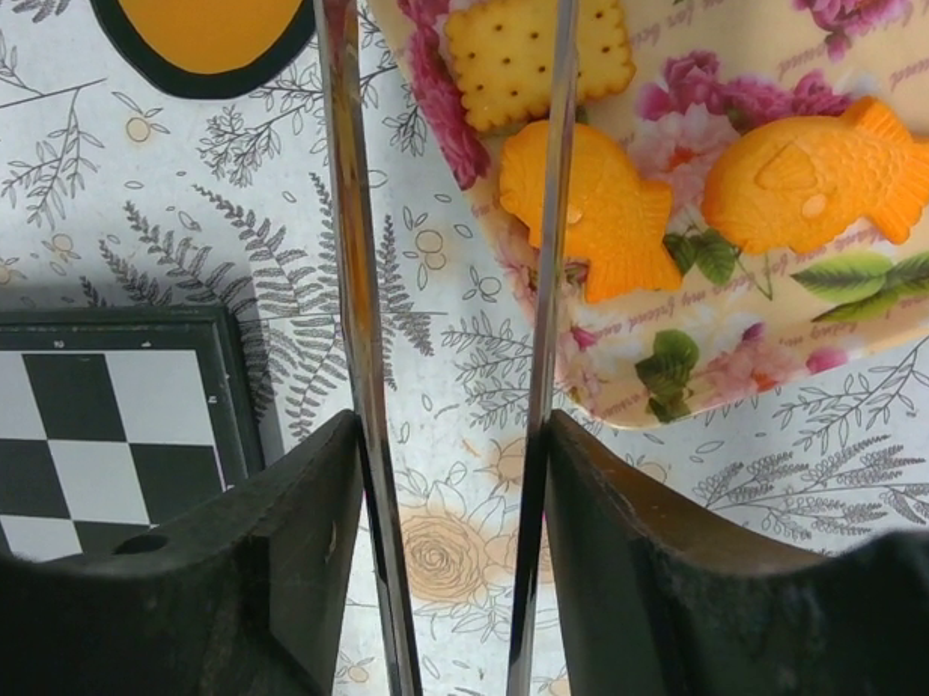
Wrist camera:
1. how far is the hand from the orange pastry seen at (813,172) at the finger tips
0.109 m.
2. How far should the hand move laterally to line up with the floral tray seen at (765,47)?
0.082 m to the right.
3. Report the distance the floral tray lies ahead of the fingertips along the gripper's heading.
0.086 m.
